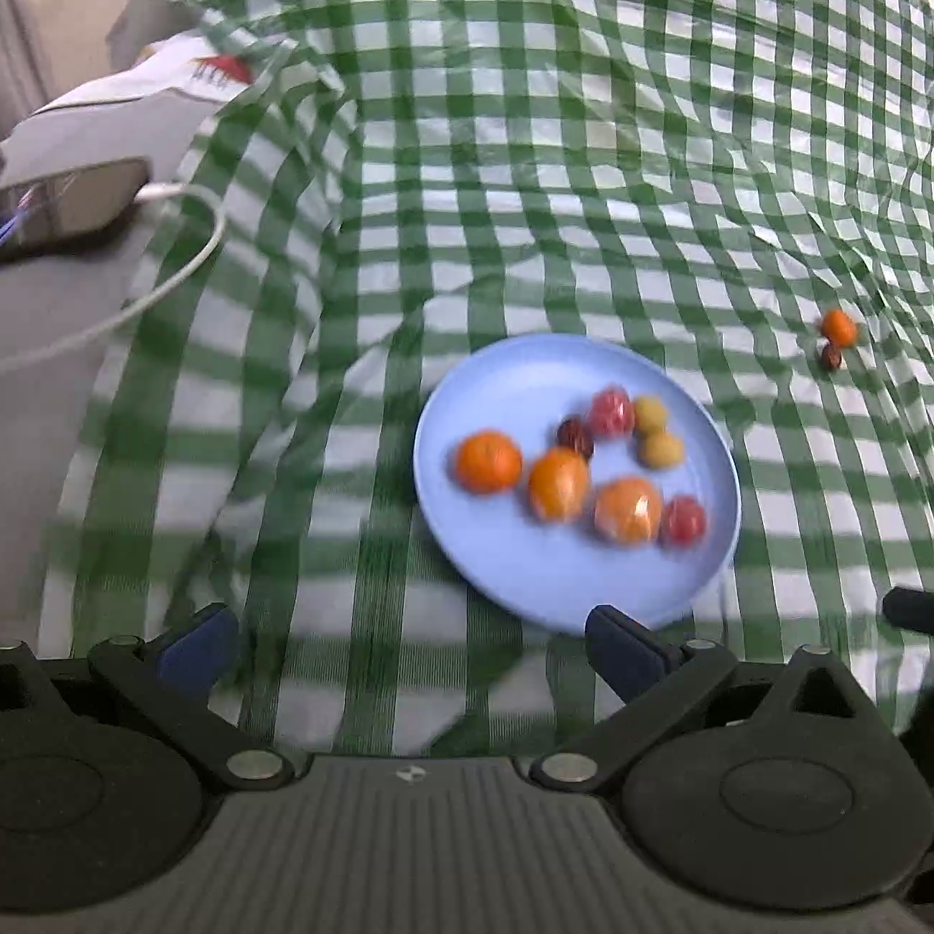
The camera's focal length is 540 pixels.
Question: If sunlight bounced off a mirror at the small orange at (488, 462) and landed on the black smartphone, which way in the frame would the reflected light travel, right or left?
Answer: left

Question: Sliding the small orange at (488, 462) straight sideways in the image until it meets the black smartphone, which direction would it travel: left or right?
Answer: left

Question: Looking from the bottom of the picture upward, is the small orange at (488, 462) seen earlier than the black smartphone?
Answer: yes

